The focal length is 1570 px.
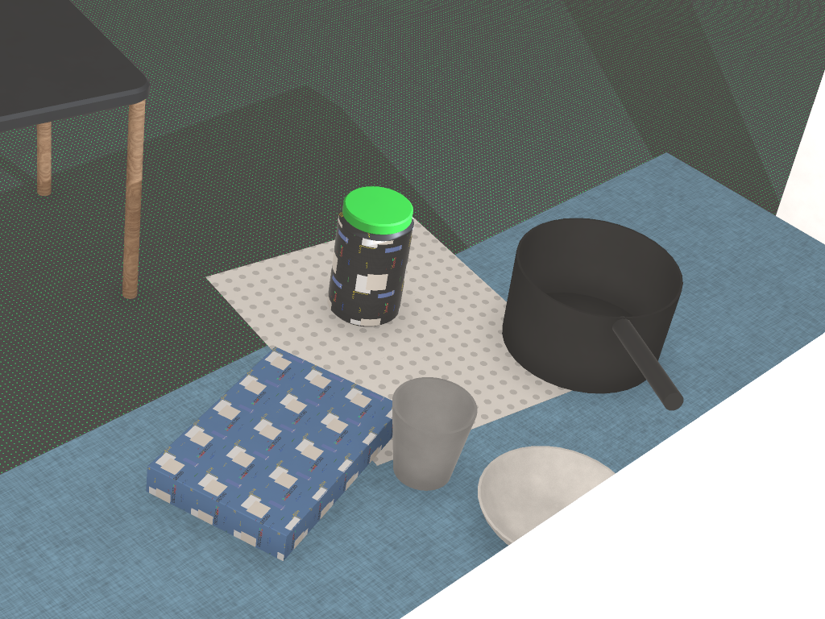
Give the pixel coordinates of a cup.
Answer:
(434,413)

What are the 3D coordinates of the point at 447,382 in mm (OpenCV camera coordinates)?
(37, 78, 1681)

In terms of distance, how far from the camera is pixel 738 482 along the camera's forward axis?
43.28 inches

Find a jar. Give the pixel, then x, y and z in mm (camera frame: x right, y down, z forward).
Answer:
(371,256), at (-48, -61, 1820)

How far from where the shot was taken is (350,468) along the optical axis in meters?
1.645

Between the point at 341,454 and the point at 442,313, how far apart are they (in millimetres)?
335

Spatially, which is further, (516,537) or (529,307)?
(529,307)

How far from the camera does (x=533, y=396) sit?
1.829 m

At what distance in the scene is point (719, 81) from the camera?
4041 millimetres

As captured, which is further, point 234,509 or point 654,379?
point 654,379

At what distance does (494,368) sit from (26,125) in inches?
44.13

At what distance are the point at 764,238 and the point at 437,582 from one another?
83.9cm

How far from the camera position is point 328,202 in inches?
131.76

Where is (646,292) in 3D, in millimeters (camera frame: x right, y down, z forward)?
(290, -21, 1946)

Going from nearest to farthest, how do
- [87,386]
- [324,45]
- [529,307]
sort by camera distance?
[529,307] < [87,386] < [324,45]

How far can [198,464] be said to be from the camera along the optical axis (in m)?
1.610

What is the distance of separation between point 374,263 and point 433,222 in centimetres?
152.7

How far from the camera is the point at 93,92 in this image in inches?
105.65

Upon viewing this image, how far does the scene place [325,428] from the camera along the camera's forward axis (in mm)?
1680
